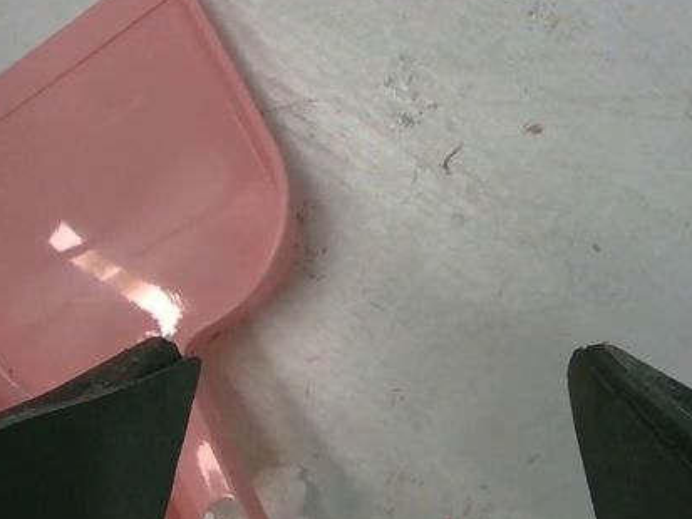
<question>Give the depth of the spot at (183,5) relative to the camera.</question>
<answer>25.6 cm</answer>
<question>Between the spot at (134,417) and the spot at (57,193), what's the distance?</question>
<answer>16.2 cm</answer>
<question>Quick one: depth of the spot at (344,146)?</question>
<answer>24.4 cm</answer>
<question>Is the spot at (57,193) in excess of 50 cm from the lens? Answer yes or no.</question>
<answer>No</answer>
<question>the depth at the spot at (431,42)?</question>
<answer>24.0 cm</answer>
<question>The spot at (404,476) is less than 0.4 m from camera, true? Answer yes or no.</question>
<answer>Yes</answer>
